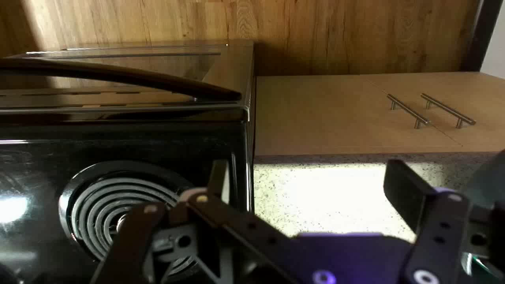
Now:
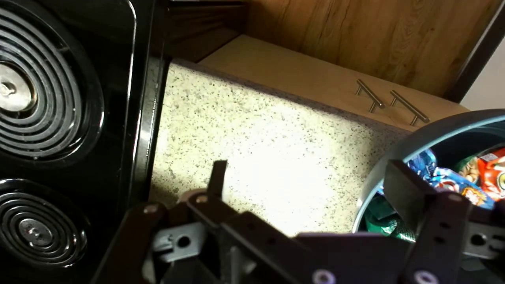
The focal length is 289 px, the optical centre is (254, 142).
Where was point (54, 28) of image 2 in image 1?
[169, 178]
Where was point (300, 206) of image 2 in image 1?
hidden
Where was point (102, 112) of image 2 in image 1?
hidden
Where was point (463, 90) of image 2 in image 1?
[480, 58]
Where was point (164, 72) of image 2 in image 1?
[251, 173]
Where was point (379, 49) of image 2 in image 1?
[385, 45]
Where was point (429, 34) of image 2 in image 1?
[429, 17]
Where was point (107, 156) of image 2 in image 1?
hidden
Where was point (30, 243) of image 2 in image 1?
out of view
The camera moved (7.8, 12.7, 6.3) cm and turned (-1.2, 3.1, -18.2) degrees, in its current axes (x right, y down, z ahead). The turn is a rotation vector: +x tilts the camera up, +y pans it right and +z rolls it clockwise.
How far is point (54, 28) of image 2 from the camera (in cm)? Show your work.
In image 1: (169, 178)
Lens distortion: small
With the camera's turn undone = (169, 178) rotated by (1.2, -3.1, 18.2) degrees = (146, 141)
Disparity in y = 141 - 28 = 113 px
Pixels from centre = 141 - 142 = -1 px
Depth = (focal length × move down - pixels from centre × move ahead) / disparity = (289 × 12.7 - (-1) × 6.3) / 113 = (3670.3 - (-6.3)) / 113 = 3676.6 / 113 = 32.5 cm
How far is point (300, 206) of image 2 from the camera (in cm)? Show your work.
In image 1: hidden, so can't triangulate
Estimated depth ≈ 46.5 cm
